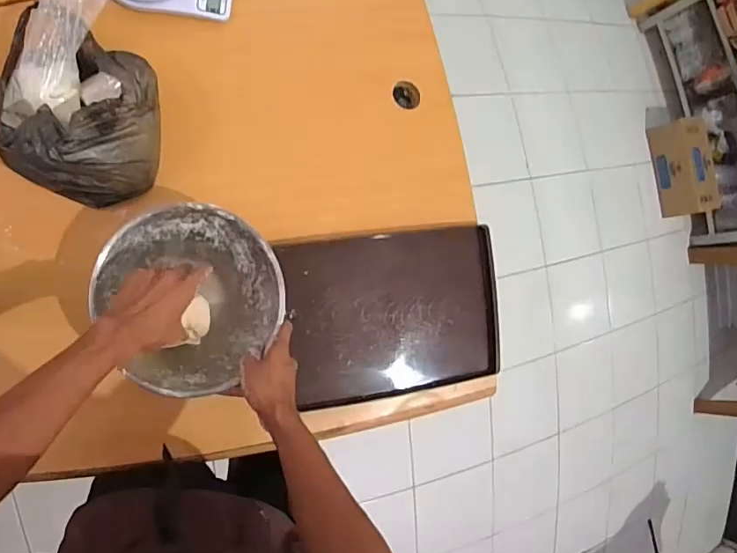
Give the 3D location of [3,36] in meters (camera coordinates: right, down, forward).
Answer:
(-0.535, -0.375, 0.629)

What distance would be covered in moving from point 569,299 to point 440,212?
1140 millimetres

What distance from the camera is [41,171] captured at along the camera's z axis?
1.884ft

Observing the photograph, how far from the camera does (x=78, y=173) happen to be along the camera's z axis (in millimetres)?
595

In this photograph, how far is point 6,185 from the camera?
61.7 cm

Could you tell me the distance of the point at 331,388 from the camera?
778 mm

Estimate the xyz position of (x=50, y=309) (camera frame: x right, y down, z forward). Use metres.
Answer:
(-0.431, 0.050, 0.650)

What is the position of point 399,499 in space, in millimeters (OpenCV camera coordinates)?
(128, 682, 1591)

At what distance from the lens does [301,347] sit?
2.515ft

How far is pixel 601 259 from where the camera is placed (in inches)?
73.87

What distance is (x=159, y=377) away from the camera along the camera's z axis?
0.65m

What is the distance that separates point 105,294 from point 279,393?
0.827 feet

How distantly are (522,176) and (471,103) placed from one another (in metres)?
0.29

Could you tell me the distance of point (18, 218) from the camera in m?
0.63

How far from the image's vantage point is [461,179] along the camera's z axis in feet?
2.87
